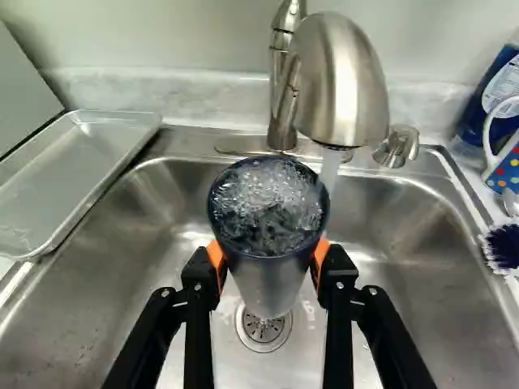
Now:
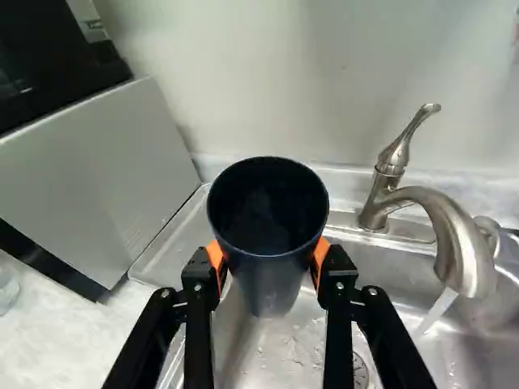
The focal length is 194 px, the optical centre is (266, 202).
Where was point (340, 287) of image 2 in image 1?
on the gripper
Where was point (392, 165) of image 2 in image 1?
[288, 32]
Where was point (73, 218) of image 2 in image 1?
out of view
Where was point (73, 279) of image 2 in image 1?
out of view
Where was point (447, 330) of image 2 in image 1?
[366, 260]
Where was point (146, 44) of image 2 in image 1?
out of view
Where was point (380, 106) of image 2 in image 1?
out of view
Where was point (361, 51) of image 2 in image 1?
out of view
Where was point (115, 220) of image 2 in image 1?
out of view
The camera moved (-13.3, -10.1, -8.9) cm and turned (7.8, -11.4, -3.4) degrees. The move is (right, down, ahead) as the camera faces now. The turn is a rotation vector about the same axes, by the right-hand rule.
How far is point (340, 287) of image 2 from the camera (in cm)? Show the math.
Match in image 1: it moves with the camera, so can't triangulate
Estimated depth ≈ 12.1 cm
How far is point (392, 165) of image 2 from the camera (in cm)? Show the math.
Match in image 1: (288, 32)
Lens distortion: small
Corrected for the turn = (288, 32) rotated by (-7.8, 11.4, 3.4) degrees = (333, 70)
Parallax in y = 70 - 165 = -95 px
Pixels from centre = 70 - 202 = -132 px
Depth = (focal length · move down - pixels from centre · move ahead) / parallax = (194 · (-10.1) - (-132) · (-8.9)) / (-95) = (-1959.4 - 1174.8) / (-95) = -3134.2 / (-95) = 33.0 cm
